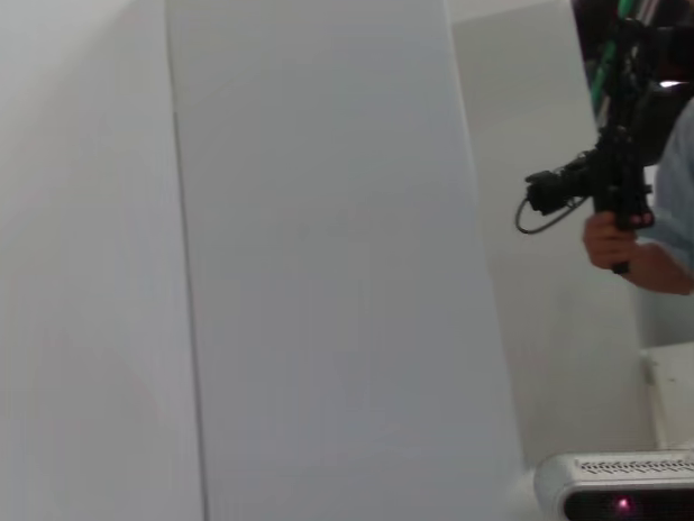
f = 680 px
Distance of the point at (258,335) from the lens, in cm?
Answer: 88.1 centimetres
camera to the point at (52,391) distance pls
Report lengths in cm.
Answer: 59.7 centimetres
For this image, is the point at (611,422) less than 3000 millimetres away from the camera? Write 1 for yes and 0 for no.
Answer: 1
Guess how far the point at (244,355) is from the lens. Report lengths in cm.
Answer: 87.8 centimetres
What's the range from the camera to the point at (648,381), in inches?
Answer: 72.0 inches
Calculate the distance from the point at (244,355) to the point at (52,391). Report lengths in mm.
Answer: 307 millimetres
